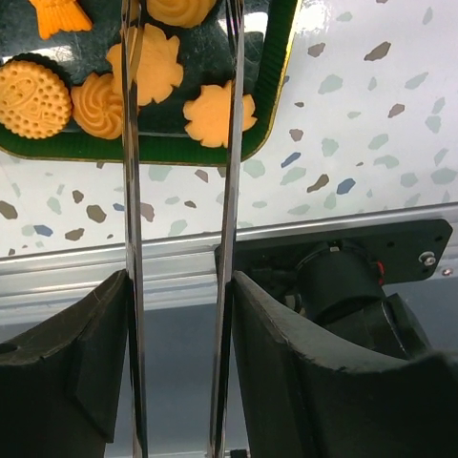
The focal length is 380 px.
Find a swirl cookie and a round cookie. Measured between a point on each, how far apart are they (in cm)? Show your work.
Swirl cookie: at (97, 107), depth ≈ 22.5 cm
Round cookie: at (30, 100), depth ≈ 22.3 cm
Offset across the image ≈ 4.1 cm
Depth offset = 22.5 − 22.3 = 0.2 cm
Distance = √(offset across the image² + depth offset²) = √(4.1² + 0.2²) = 4.1 cm
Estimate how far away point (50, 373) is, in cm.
6.0
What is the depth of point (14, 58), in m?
0.219
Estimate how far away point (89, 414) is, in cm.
8.4
